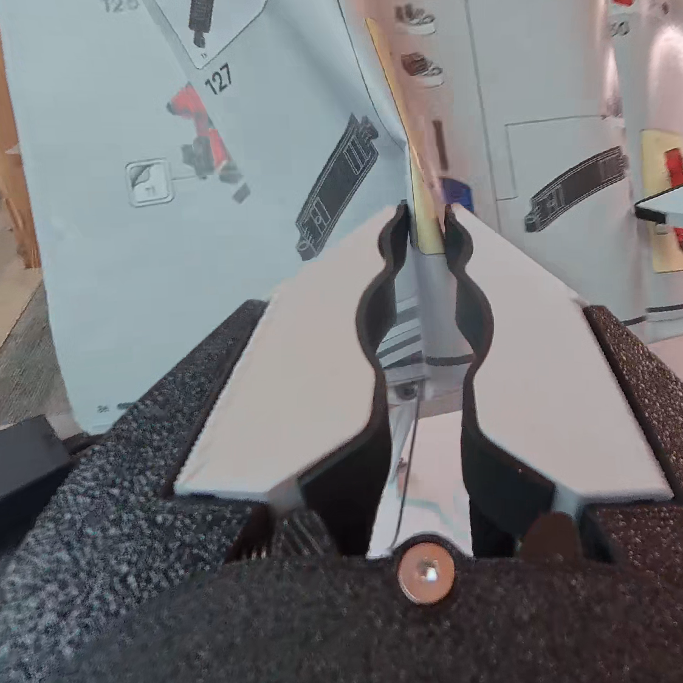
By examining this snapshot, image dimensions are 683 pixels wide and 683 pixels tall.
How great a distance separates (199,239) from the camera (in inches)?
7.44

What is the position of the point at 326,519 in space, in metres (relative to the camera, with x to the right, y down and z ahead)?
(-0.001, 0.024, 0.076)

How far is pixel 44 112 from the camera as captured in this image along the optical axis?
0.613ft

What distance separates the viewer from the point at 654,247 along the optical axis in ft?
0.678

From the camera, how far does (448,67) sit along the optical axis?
0.181m

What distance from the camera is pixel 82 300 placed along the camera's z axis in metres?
0.197

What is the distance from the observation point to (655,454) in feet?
0.213

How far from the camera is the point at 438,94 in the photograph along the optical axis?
0.182m

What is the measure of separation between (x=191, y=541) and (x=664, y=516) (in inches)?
2.27

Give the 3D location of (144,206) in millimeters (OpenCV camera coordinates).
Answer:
(-69, -52, 189)

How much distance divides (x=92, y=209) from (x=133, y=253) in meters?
0.021

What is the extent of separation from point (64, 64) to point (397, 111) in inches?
5.17

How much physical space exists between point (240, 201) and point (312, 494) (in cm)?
13.7

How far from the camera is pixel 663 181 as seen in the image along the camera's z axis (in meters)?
0.206

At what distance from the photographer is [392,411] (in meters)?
0.230

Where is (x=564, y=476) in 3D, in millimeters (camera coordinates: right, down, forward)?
(30, 18, 65)
